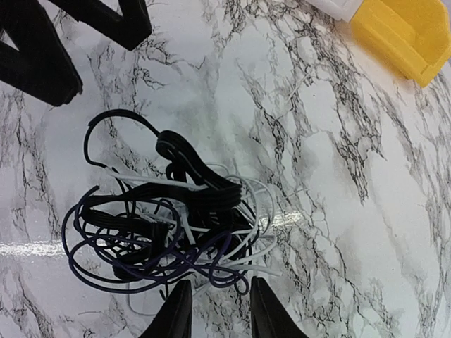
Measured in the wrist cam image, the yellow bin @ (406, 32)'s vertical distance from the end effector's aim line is 16.5 cm up.
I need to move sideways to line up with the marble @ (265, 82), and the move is 4.1 cm to the right.
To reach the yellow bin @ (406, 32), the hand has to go right.
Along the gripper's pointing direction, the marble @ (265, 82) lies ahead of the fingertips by 16.1 cm.
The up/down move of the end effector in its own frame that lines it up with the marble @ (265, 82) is 6.5 cm up.
